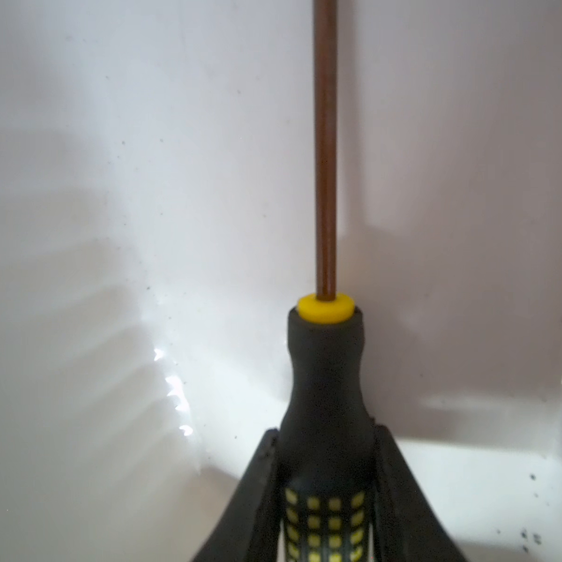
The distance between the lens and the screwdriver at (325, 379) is 3 inches.
